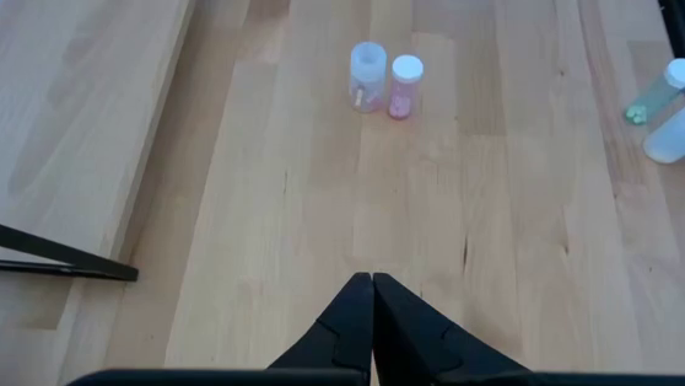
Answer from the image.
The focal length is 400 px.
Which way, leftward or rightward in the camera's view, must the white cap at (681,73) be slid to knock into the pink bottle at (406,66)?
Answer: leftward
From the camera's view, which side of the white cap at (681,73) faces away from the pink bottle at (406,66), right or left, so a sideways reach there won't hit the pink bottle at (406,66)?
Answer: right
